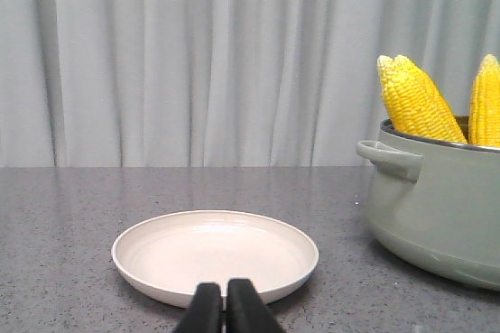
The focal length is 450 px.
Input: Which vertical line of a 3x3 composition grid lies farther from the white plate at pixel (x=170, y=253): left or right?
Output: Right
Input: To slip past the white plate at pixel (x=170, y=253) without contact, should the gripper travel along the right or left part of the frame?
Output: Right
